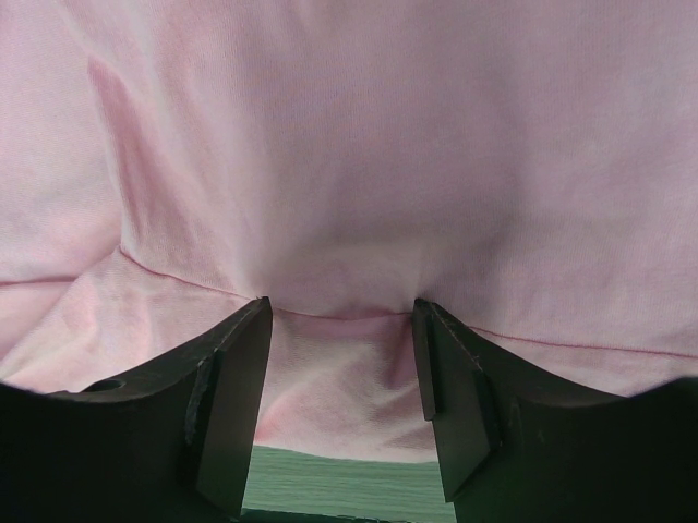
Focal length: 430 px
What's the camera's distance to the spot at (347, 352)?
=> 158 millimetres from the camera.
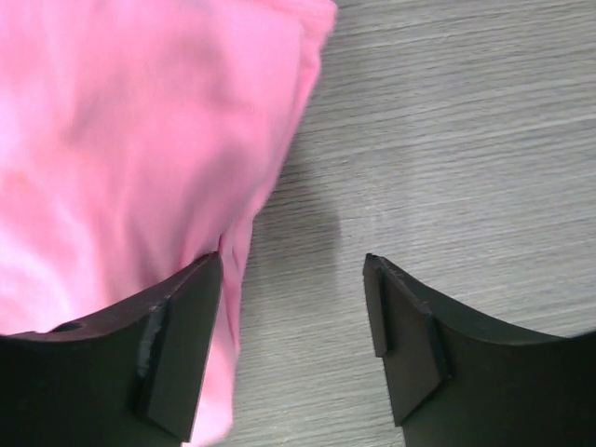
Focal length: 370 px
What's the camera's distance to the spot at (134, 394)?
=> 76 millimetres from the camera.
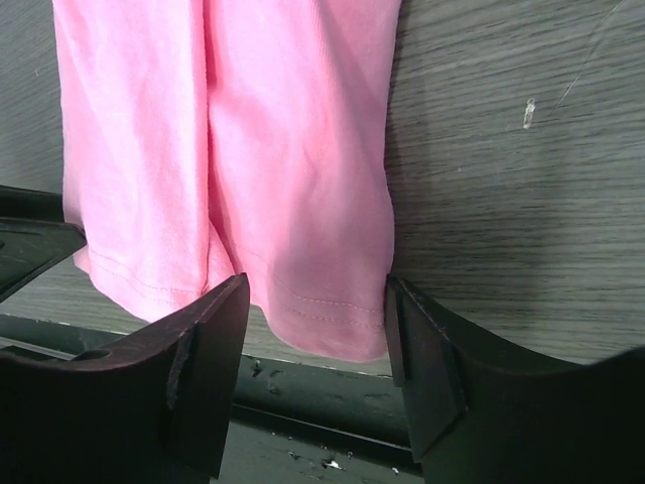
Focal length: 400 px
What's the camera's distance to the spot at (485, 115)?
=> 123 millimetres from the camera.
